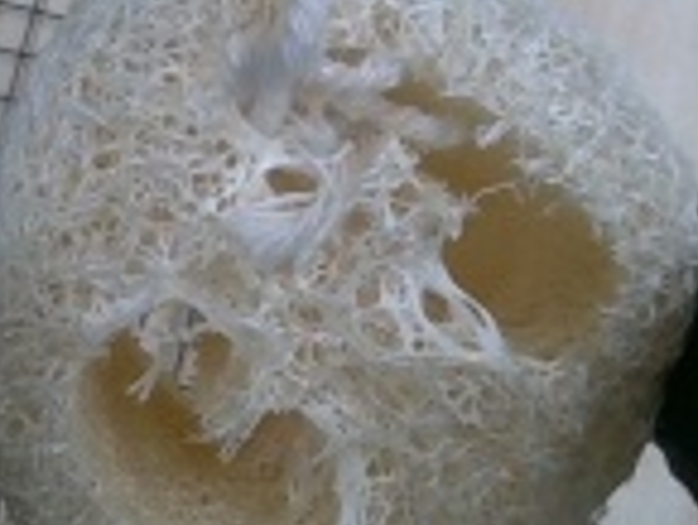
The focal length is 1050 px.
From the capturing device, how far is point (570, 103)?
82 mm

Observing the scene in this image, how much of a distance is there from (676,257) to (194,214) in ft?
0.127

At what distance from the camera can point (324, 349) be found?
0.258 ft

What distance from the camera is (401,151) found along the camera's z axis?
0.262 ft

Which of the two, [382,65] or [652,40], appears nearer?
[382,65]

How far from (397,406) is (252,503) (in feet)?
0.044

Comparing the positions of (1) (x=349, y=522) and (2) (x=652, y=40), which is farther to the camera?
(2) (x=652, y=40)

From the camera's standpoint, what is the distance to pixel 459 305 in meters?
0.082

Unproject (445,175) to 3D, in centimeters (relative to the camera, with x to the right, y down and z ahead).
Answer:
(0.7, -0.7, 8.2)

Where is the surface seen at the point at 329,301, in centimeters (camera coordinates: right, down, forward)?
(-0.2, 0.3, 7.9)

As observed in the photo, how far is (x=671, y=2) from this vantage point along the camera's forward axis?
11.87 inches

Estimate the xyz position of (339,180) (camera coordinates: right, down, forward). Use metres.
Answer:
(-0.001, -0.006, 0.078)

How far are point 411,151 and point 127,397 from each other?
29mm

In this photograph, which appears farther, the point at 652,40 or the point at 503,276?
the point at 652,40

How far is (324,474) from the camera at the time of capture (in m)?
0.081

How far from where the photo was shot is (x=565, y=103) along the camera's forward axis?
82 millimetres

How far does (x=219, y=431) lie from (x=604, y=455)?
0.032m

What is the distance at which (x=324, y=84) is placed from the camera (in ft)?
0.255

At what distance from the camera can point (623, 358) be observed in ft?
0.283
